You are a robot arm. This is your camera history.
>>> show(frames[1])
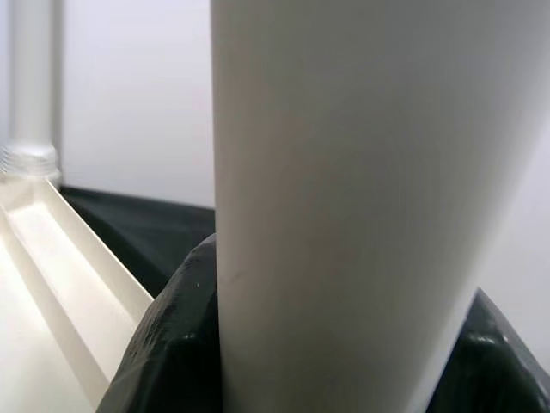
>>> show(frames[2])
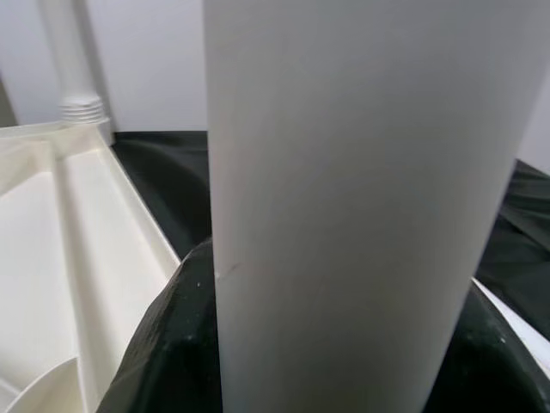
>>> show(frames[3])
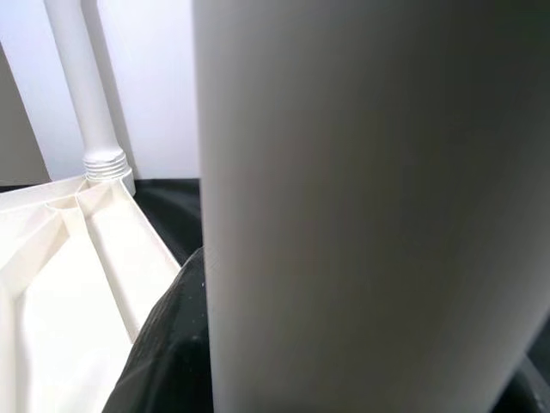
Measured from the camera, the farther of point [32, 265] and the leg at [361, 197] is point [32, 265].
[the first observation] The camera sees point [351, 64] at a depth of 5 cm.
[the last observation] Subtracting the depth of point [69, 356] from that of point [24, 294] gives 7 cm.
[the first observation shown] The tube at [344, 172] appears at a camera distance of 5 cm.
